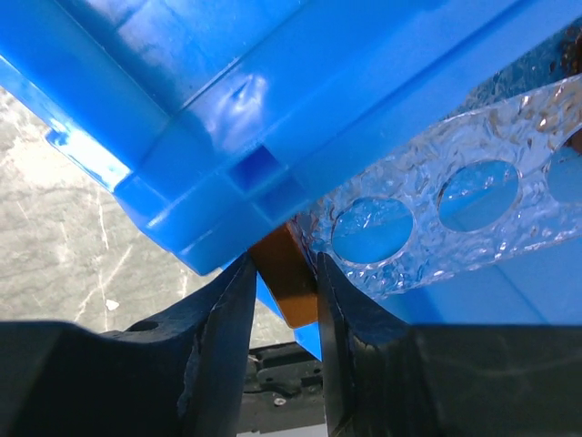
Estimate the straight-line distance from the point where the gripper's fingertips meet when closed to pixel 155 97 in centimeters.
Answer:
10.3

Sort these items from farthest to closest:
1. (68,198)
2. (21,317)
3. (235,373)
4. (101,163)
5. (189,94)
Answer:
(21,317) → (68,198) → (189,94) → (101,163) → (235,373)

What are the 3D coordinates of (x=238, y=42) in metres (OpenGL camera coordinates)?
(-0.027, 0.080, -0.165)

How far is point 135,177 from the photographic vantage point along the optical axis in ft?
0.450

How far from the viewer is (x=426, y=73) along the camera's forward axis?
2.88 inches

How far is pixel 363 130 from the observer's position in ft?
0.257

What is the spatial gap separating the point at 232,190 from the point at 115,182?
7.8cm

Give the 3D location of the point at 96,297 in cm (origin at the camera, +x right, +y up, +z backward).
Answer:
(-13.7, -5.5, -24.1)

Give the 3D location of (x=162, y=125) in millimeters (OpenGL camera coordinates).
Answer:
(-64, 43, -170)

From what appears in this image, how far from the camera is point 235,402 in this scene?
98 mm

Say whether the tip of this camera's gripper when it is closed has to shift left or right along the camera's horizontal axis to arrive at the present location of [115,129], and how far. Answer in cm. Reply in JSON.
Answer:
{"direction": "left", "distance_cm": 6.5}

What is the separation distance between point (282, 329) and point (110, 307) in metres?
0.125

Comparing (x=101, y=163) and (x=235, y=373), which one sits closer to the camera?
(x=235, y=373)

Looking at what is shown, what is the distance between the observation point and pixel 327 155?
8.1 centimetres

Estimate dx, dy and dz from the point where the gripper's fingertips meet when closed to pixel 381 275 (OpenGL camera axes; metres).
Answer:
(0.043, -0.008, -0.010)

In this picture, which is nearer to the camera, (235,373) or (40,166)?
(235,373)

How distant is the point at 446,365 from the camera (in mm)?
32

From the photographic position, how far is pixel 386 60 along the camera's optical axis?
7.1 centimetres

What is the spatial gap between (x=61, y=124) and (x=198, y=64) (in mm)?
69

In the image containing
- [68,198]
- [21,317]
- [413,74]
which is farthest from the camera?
[21,317]

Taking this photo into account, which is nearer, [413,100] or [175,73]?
[413,100]

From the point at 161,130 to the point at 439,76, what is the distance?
0.432 feet

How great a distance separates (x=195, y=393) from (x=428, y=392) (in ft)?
0.149

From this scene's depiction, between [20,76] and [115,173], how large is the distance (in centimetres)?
4.1

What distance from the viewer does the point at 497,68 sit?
7.5cm

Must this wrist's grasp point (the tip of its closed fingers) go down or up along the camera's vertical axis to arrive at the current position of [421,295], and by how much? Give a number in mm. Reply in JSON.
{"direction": "down", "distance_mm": 27}

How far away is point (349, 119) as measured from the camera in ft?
0.251
